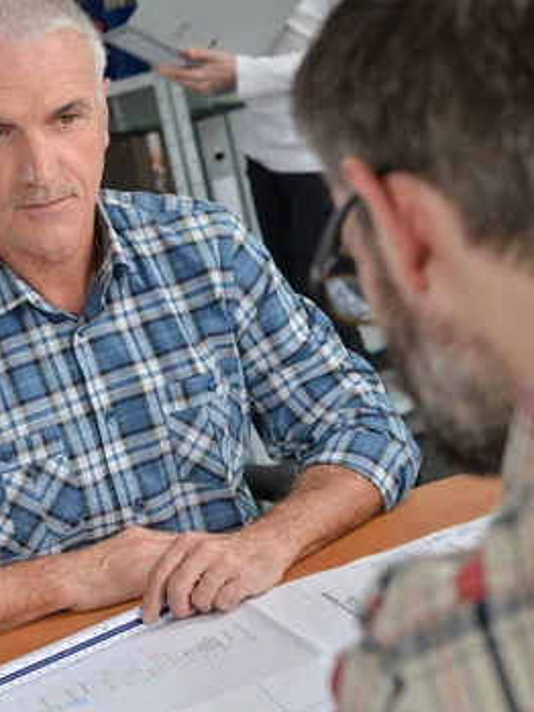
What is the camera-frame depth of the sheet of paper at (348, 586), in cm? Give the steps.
Edge pixels: (253, 606), (488, 522)
True size across the view ≈ 25.0 cm
Size in pixels = √((488 − 253)² + (606 − 522)²) = 250 px
Focal length ≈ 1470 px
Depth = focal length × true size ÷ size in pixels = 1470 × 25.0 ÷ 250 = 147.0 cm
